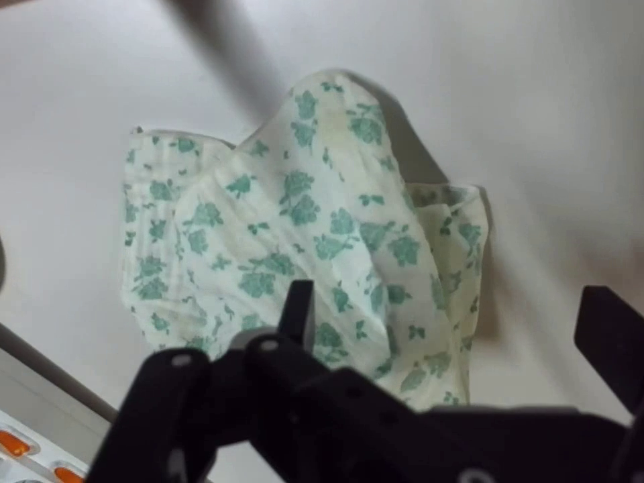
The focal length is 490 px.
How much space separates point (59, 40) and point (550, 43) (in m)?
0.220

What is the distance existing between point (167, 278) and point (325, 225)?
0.108 m

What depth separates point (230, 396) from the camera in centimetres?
11.3

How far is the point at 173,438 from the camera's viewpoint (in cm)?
8.7

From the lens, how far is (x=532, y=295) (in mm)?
270

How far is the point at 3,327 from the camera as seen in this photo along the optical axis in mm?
326

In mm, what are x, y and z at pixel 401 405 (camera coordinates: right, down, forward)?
(14, 30, 88)

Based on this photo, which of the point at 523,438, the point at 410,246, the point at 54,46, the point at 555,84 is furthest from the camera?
the point at 54,46

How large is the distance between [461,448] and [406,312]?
0.114 m

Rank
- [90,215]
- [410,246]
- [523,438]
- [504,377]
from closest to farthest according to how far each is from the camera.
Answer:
[523,438] → [410,246] → [90,215] → [504,377]

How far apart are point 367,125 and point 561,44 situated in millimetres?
93

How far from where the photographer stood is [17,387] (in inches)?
12.47

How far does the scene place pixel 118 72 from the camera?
0.239 metres

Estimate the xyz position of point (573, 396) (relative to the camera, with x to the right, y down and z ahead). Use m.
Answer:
(0.161, 0.099, 0.303)

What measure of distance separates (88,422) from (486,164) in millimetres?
297

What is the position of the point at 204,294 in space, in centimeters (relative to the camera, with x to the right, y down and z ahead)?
(-5.6, 2.6, 24.2)

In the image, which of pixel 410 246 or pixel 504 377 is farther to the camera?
pixel 504 377

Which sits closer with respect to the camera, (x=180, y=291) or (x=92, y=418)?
(x=180, y=291)

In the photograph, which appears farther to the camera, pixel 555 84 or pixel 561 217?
pixel 561 217

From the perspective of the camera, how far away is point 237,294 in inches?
8.56

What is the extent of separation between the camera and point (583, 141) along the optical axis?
225 millimetres

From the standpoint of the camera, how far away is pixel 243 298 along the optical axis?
0.217 m

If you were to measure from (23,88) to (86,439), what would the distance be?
216 mm
